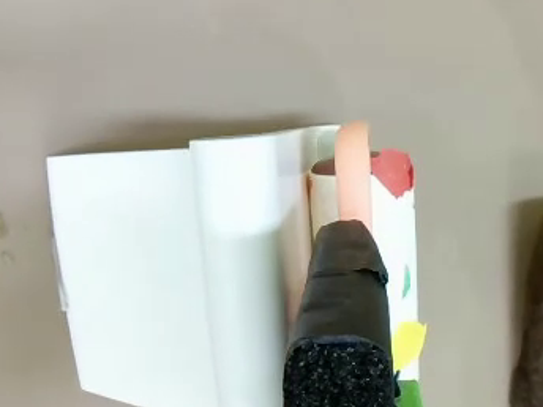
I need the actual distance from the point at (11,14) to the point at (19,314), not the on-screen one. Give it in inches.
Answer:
Somewhere around 4.9 inches.
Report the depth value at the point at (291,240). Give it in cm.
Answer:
Looks like 17.3 centimeters.
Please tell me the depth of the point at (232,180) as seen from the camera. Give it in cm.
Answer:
I'd say 16.2 centimeters.
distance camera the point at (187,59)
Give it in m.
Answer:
I'd say 0.245 meters.
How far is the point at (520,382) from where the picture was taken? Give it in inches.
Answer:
Roughly 13.5 inches from the viewpoint.
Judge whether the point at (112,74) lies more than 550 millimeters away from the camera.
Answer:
no
